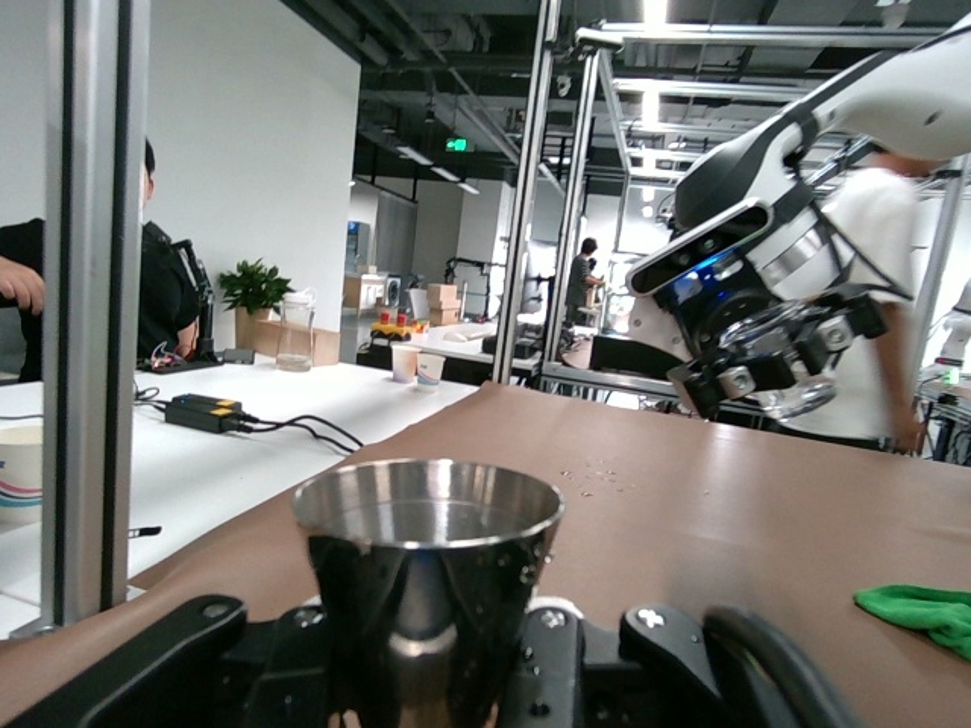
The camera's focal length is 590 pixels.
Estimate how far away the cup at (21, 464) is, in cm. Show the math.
Real size ≈ 9.7 cm
Opposite edges: (21, 426), (21, 524)
Size in pixels = 524 - 426 = 98 px
Distance = focal length * real size / size in pixels = 590 * 9.7 / 98 = 58.4 cm
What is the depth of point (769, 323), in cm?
32.4
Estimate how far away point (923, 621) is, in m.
0.555
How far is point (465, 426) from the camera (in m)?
1.116
